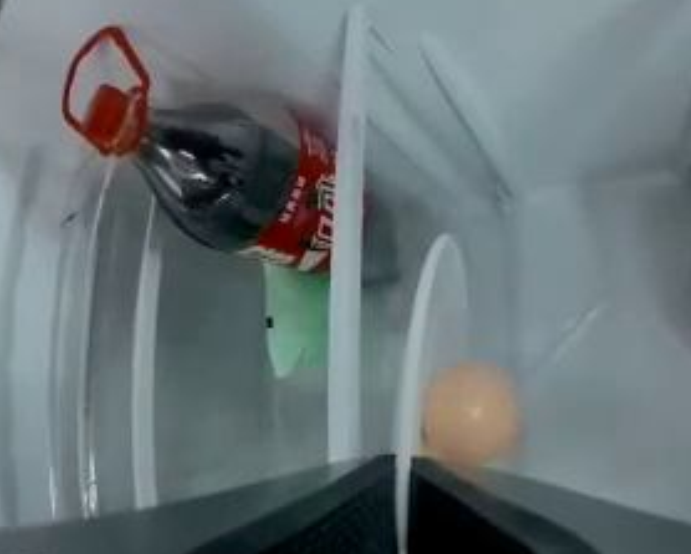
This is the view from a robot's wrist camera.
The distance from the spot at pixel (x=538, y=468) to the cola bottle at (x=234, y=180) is 15.2 inches.
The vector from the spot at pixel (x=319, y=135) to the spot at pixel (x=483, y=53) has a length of 4.8 inches.
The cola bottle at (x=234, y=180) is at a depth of 8.7 inches.
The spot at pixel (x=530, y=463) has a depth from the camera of 13.4 inches.
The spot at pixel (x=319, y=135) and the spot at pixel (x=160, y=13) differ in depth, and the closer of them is the spot at pixel (x=160, y=13).
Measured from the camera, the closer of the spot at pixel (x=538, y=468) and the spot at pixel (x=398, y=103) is the spot at pixel (x=398, y=103).
